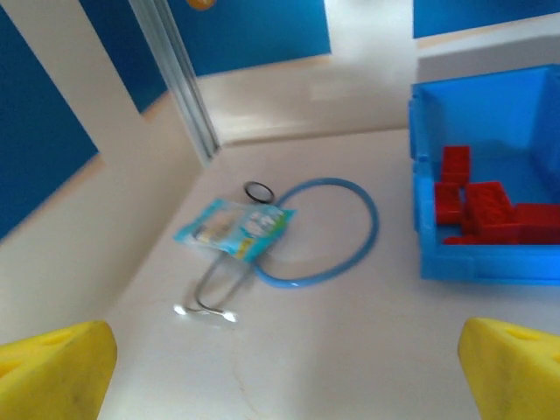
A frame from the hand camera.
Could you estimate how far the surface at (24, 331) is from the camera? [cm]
~35.4 cm
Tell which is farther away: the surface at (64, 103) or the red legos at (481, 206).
the surface at (64, 103)
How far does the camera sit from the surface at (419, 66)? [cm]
~53.5 cm
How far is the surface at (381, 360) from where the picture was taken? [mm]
~293 mm
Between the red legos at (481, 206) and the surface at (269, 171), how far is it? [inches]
~12.8 in
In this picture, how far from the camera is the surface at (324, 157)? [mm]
~561 mm
